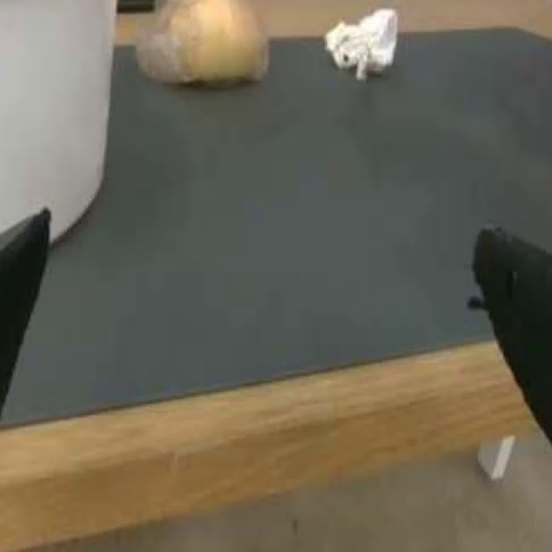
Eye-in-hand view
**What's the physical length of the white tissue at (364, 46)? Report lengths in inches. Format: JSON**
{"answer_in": 2.1}

